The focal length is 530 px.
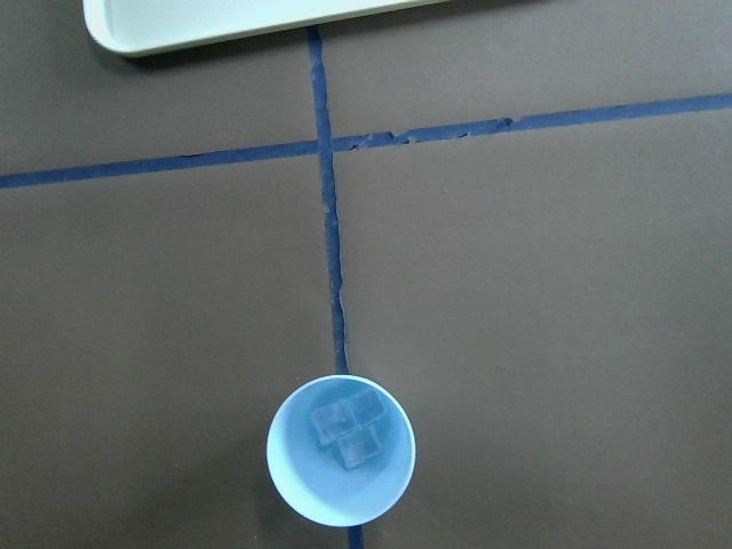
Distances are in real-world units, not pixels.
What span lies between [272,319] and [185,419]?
0.09 m

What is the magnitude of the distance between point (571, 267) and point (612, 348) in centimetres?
6.2

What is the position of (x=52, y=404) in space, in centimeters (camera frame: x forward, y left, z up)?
(38.6, 23.1, -9.6)

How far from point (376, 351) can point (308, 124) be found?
0.571ft

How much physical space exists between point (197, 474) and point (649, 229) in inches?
14.21

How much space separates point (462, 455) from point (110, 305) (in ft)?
0.90

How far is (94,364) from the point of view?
387 millimetres

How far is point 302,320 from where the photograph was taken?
0.38 metres

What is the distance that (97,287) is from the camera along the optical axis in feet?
1.29

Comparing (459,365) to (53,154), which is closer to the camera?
(459,365)

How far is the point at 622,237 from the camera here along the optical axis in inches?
14.51

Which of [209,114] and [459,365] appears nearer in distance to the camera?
[459,365]

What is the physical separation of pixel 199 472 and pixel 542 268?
28.2cm

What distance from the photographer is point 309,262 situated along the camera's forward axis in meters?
0.38

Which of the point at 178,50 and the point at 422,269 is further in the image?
the point at 178,50

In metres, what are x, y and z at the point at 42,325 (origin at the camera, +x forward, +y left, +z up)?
(0.392, 0.241, -0.039)

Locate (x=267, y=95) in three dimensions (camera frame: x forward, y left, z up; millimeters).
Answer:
(395, 75, 132)

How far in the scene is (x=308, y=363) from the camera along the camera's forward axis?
37.6 centimetres

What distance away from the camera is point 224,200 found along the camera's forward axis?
0.39 m

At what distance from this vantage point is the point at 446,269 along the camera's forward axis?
37.5cm

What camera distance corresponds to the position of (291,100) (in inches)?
15.49
